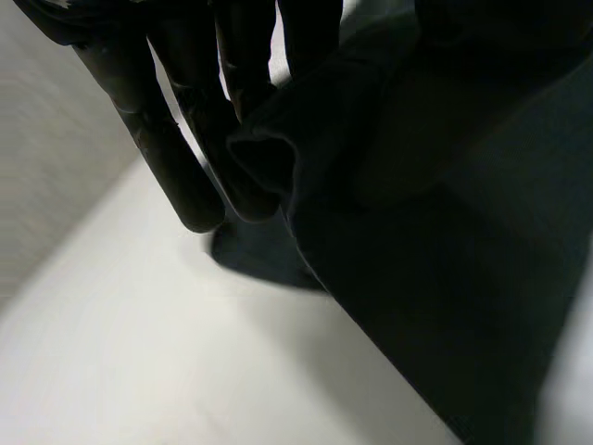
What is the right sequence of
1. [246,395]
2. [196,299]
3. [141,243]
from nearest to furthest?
1. [246,395]
2. [196,299]
3. [141,243]

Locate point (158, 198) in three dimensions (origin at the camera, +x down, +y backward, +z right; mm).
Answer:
(-38, -520, -198)

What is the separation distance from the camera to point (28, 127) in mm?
603

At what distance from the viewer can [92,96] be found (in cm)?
64.8

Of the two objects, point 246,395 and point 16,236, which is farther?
point 16,236

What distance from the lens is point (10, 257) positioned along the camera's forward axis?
0.63m

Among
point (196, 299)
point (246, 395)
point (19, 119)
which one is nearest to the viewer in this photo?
point (246, 395)

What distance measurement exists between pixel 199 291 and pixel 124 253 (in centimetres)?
18.8

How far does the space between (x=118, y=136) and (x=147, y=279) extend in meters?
0.41

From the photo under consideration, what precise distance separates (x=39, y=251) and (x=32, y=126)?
0.722ft

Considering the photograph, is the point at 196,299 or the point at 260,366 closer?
the point at 260,366

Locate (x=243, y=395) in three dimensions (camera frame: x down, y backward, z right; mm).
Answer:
(121, -257, -38)

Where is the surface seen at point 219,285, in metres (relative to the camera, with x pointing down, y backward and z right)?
(0.054, -0.329, -0.071)

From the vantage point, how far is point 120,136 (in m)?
0.69

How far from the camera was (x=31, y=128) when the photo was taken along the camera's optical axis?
1.986ft

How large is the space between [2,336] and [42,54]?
45.7 cm

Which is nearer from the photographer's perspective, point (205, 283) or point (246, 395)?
point (246, 395)

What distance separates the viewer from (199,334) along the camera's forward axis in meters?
0.30

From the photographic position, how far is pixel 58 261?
62.7 centimetres

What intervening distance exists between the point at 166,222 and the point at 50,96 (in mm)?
372

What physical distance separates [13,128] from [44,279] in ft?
0.84

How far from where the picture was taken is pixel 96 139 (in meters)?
0.67

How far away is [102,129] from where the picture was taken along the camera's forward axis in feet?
2.20
